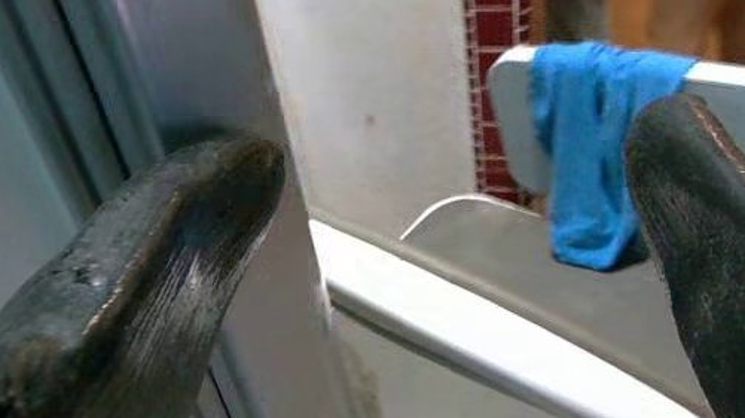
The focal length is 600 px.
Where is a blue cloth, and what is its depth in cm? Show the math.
Position in the image: (597, 148)
Endpoints: (550, 245), (618, 48)
Size in the image = sqrt((618 - 550)^2 + (245 - 48)^2) = 208 px
True size: about 21.7 cm
Depth = focal length * true size / size in the image = 600 * 21.7 / 208 = 62.6 cm
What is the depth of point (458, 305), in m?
0.21
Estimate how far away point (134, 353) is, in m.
0.06
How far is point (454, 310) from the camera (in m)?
0.21
